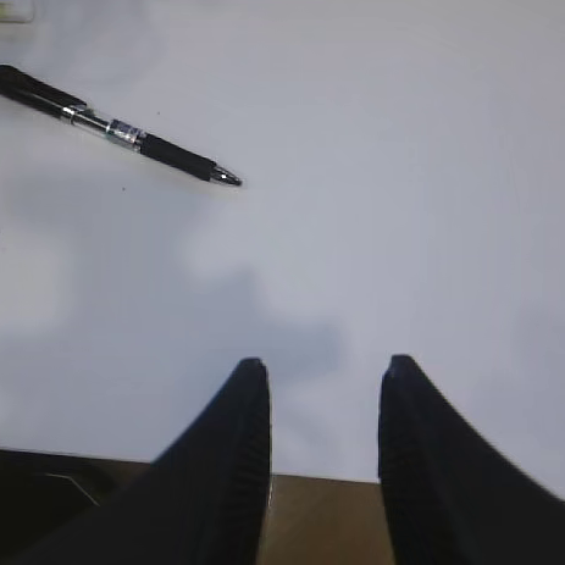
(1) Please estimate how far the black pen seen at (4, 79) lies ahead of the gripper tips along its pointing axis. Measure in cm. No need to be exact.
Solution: 22 cm
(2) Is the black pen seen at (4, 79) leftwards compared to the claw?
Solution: Yes
